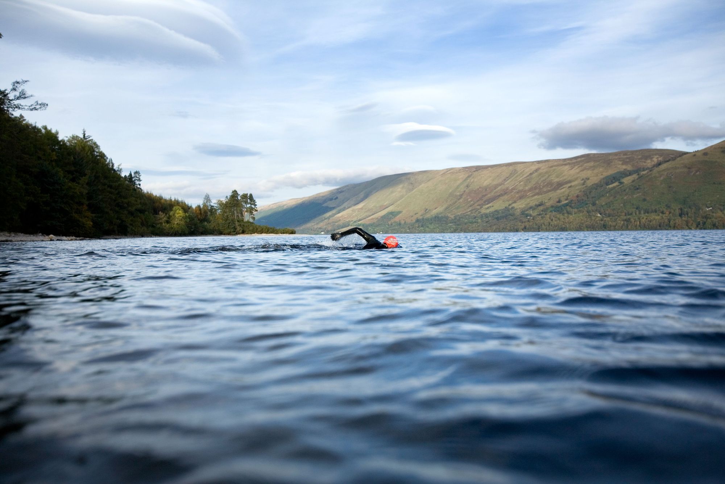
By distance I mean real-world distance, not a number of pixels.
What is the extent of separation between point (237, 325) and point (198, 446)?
12.8 feet

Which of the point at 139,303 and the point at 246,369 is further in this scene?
the point at 139,303

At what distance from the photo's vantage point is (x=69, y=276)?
13.6 meters

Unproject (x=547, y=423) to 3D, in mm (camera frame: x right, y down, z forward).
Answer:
(1272, 1242, 3066)

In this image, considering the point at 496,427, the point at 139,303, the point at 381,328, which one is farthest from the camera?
the point at 139,303

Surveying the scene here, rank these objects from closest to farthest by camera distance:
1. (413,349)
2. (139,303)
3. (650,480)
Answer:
1. (650,480)
2. (413,349)
3. (139,303)

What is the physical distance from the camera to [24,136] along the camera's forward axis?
2199 inches

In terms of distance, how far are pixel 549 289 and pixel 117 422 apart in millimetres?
9390

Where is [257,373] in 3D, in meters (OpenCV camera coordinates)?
(-1.01, 1.27, 4.31)

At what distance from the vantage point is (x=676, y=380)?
3.94 meters

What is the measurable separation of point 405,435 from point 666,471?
145cm

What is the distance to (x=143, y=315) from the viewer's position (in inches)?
287

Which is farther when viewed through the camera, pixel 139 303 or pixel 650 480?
pixel 139 303

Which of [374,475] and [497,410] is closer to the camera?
[374,475]

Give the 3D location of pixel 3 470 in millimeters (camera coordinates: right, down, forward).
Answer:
(-2002, 1272, 2492)

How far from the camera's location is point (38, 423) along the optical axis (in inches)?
123

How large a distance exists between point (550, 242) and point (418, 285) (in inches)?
1632

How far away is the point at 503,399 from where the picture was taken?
3.57m

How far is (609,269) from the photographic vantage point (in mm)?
14984

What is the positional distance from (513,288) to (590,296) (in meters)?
1.89

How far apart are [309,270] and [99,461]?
13.0m

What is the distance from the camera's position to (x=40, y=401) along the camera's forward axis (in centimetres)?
356

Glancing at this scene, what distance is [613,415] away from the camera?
3.17m
